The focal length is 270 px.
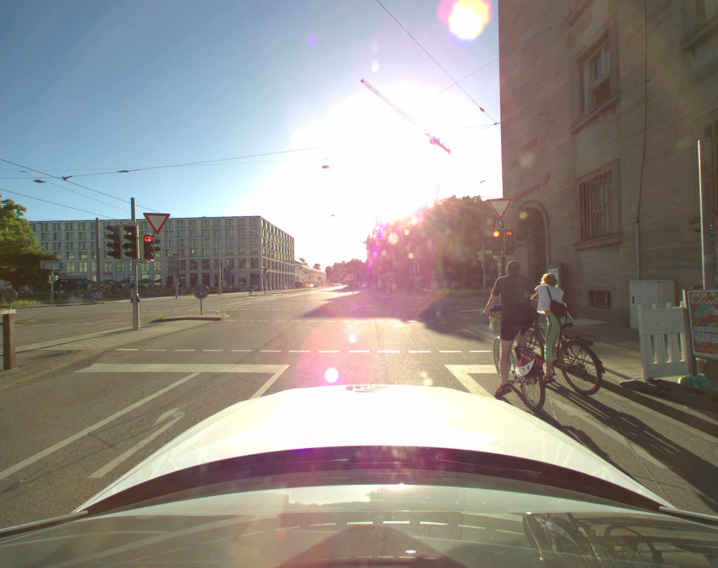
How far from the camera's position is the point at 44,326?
11.3 metres

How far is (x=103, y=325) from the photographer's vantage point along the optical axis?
11.1 meters

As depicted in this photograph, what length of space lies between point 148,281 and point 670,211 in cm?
10207

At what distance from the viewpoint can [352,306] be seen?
59.6ft

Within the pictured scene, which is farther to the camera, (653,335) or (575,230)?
(575,230)

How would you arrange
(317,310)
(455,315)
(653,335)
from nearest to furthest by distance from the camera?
(653,335), (455,315), (317,310)

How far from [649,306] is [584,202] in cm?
723

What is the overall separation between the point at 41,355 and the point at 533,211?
1737 centimetres

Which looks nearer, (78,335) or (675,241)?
(675,241)

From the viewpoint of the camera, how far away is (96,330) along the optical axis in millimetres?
9890

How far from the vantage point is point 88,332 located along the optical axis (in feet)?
31.4

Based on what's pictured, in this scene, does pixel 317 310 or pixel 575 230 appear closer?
pixel 575 230

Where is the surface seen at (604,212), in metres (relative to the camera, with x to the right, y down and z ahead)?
(7.62, -2.19, 8.52)

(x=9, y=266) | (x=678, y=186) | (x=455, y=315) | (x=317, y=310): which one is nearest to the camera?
(x=678, y=186)

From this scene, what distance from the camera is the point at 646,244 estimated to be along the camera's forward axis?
712 centimetres

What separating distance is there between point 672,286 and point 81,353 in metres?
13.9

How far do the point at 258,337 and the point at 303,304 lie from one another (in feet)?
39.8

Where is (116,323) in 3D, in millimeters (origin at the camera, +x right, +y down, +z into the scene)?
(-10789, 1765, 11720)

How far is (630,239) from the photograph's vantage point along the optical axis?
24.8 ft

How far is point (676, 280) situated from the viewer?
6451 mm

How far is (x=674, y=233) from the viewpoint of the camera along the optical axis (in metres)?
6.46

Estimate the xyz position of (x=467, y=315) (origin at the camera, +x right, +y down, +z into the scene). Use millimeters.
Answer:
(4674, 1492, 12187)

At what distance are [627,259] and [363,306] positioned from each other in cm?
1347
